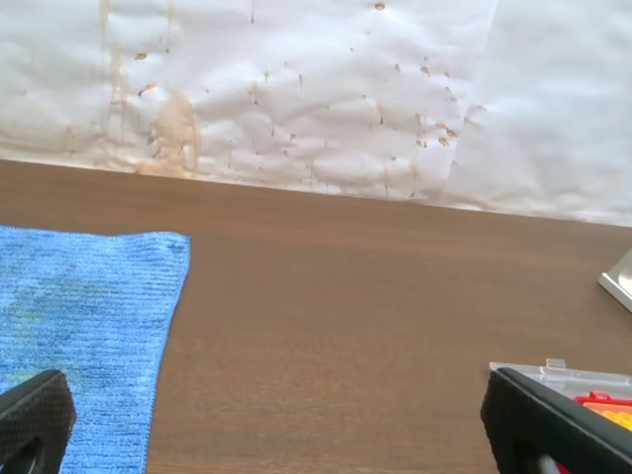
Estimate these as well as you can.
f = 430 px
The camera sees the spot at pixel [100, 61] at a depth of 52.6 cm.
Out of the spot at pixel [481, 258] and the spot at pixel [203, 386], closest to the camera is the spot at pixel [203, 386].
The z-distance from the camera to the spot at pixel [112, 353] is 30.3 cm.
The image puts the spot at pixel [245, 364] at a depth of 32.3 cm.
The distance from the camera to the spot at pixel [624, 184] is 68.4 cm.
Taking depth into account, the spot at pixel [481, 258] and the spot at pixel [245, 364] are 33.7 cm apart.
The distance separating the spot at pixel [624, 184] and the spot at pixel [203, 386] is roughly 68.4 cm.
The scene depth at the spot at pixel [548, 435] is 7.5 cm.
